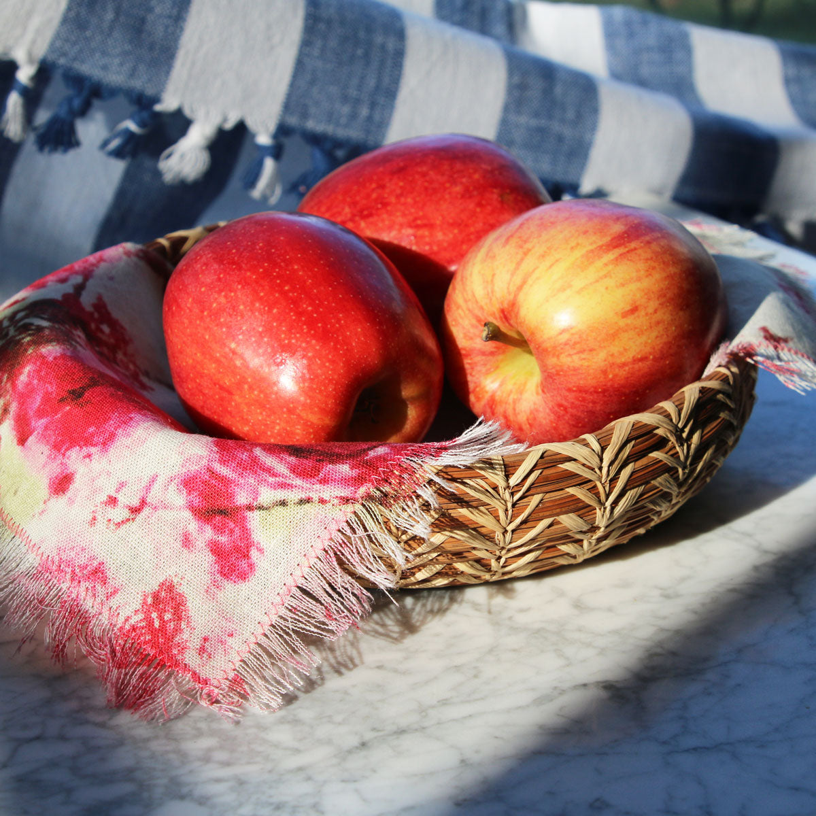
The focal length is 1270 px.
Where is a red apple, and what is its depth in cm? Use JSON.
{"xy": [579, 317], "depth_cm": 33.5}
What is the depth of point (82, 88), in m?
0.50
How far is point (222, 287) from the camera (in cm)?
34.0
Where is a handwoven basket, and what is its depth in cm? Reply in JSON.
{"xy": [567, 481], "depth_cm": 30.5}
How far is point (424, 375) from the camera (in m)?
0.35
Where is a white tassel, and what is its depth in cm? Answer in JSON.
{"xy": [266, 172], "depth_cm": 52.3}
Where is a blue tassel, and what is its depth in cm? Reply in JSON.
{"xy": [68, 115], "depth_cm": 49.4}
